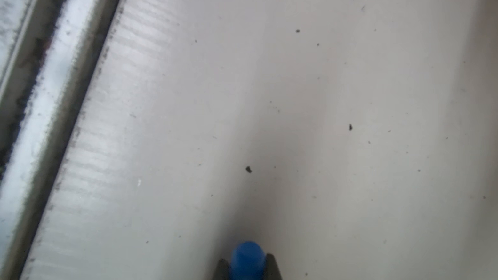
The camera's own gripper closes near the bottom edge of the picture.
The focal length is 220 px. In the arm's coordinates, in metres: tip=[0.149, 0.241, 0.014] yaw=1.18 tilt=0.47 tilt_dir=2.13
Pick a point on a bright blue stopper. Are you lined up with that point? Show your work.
Bright blue stopper: pixel (248, 259)
Where the gripper would land: (235, 258)
Offset right in the image ≈ -0.001 m
Offset up in the image ≈ 0.013 m
Image right, in the arm's axes = (cos(yaw), sin(yaw)) = (cos(1.18), sin(1.18)) = (0.381, 0.925)
Image up, in the arm's axes = (-sin(yaw), cos(yaw)) = (-0.925, 0.381)
Move = offset right * image right + offset up * image up = -0.001 * (0.381, 0.925) + 0.013 * (-0.925, 0.381) = (-0.012, 0.004) m
Target = tip + move = (0.149, 0.241) + (-0.012, 0.004) = (0.137, 0.245) m
Distance to move = sqrt((-0.012)^2 + 0.004^2) = 0.013 m
Lined up (within 0.02 m)? 0.013 < 0.02, so yes
